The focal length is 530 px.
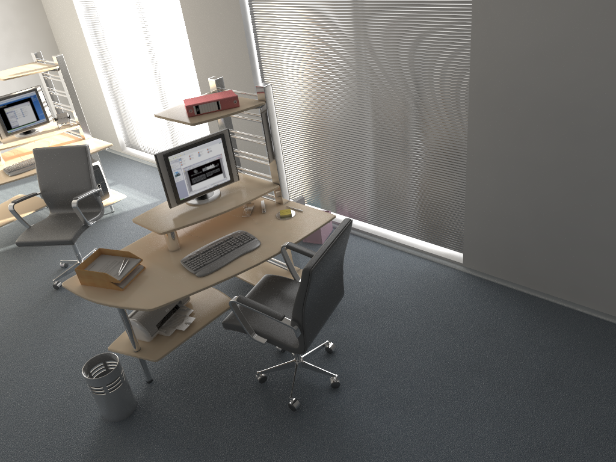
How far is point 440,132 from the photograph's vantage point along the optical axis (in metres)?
3.69

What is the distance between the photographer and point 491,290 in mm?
3791

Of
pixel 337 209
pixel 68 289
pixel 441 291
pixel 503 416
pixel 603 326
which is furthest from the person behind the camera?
pixel 337 209

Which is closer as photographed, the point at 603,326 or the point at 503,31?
the point at 503,31

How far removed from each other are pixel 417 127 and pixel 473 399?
187 centimetres

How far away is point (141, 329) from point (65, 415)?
70 centimetres

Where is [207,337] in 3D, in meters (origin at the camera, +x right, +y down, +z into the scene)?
(-0.70, 0.74, 3.74)

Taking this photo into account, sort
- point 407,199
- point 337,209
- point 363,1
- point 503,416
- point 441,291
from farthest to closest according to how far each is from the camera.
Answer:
point 337,209
point 407,199
point 441,291
point 363,1
point 503,416

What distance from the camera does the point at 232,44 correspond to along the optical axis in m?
4.58

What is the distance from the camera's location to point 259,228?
3480mm

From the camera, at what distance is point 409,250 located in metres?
4.30

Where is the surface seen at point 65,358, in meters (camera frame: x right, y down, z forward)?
(-1.70, 0.89, 3.73)

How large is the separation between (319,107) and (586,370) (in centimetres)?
268

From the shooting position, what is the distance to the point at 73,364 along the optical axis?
3.67m

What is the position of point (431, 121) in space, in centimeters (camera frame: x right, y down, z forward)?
(86, -76, 370)

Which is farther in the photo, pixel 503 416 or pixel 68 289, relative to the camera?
pixel 68 289

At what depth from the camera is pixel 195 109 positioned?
3226 millimetres

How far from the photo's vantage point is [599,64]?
2775 mm

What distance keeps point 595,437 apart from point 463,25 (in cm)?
241

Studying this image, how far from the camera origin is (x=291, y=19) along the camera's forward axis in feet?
13.5

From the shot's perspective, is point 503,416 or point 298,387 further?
point 298,387

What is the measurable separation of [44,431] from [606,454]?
3111mm

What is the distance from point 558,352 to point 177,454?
2.31 meters
